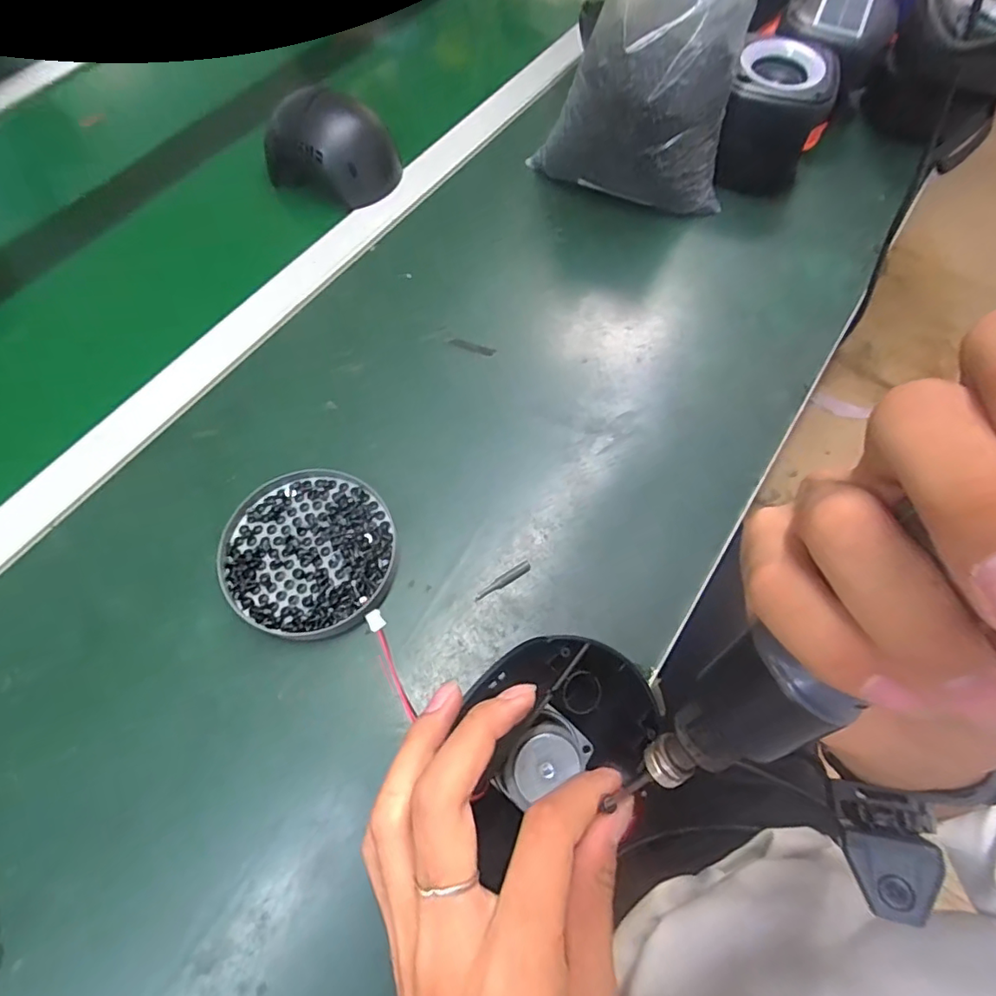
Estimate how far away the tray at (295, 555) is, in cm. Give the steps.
Edge pixels: (217, 555), (395, 555)
Real size ≈ 12.2 cm
Apparent size = 395 - 217 = 178 px
Focal length ≈ 540 px
Depth = focal length × real size / apparent size = 540 × 12.2 / 178 = 37.0 cm
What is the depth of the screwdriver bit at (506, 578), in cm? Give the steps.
Edge pixels: (475, 598), (530, 563)
Real size ≈ 4.5 cm
Apparent size = √((530 - 475)² + (598 - 563)²) = 65 px
Depth = focal length × real size / apparent size = 540 × 4.5 / 65 = 37.4 cm
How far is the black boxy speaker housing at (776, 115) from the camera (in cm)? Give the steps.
Edge pixels: (798, 40), (756, 197)
Real size ≈ 15.5 cm
Apparent size = √((798 - 756)² + (197 - 40)²) = 163 px
Depth = focal length × real size / apparent size = 540 × 15.5 / 163 = 51.3 cm
